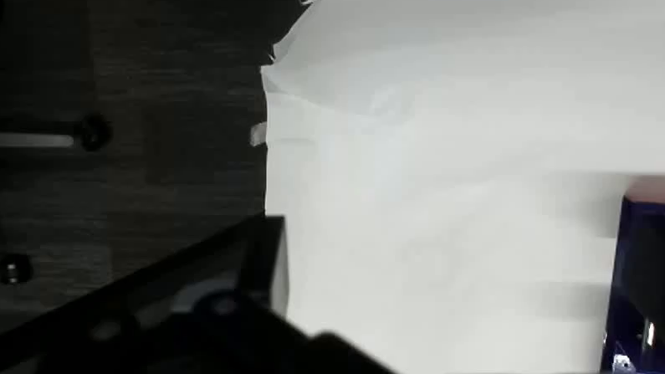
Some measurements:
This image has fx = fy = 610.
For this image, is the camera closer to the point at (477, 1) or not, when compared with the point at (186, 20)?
Yep.
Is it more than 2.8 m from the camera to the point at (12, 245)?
Nope.
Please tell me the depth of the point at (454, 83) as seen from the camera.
Close to 0.378 m.
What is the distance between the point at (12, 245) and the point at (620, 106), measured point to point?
They're about 1.550 m apart.
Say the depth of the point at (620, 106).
0.361 m.
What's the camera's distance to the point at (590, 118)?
The depth is 0.366 m.
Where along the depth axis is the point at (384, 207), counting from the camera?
0.399 m, roughly.
